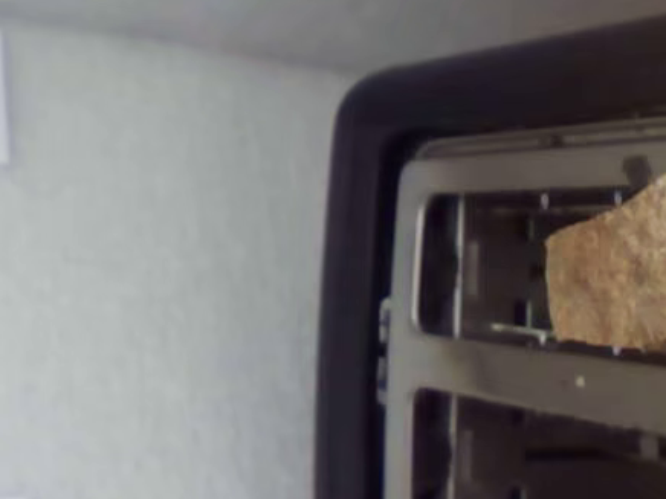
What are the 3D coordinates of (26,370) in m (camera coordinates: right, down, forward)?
(-0.138, 0.056, 0.504)

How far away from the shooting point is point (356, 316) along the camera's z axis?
477 millimetres

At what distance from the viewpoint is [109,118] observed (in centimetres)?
57.9

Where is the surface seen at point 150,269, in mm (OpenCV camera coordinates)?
(-89, 10, 558)

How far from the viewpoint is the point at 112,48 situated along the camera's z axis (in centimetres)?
59.6

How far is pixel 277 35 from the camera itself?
630 mm

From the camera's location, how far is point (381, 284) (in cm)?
47.7

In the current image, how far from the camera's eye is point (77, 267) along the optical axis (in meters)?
0.537

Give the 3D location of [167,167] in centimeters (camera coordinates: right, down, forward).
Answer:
(-8.5, -4.3, 58.7)

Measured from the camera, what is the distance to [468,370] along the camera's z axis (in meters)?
0.432

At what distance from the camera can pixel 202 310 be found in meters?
0.564

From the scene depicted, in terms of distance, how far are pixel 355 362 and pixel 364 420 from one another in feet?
0.078

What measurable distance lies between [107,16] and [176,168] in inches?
3.49

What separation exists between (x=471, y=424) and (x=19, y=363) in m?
0.200

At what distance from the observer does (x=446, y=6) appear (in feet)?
2.087
